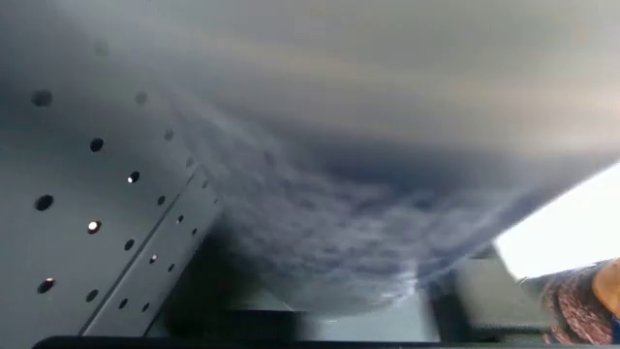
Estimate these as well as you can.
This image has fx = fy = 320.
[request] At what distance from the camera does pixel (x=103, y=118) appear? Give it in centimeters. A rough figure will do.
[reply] 11 centimeters.
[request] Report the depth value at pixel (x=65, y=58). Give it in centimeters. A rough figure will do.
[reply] 9 centimeters.
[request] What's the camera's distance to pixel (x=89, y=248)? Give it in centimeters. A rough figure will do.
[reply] 13 centimeters.
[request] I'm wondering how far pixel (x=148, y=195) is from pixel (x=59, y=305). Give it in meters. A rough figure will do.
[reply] 0.06 meters.
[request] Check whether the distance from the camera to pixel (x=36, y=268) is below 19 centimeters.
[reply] Yes.
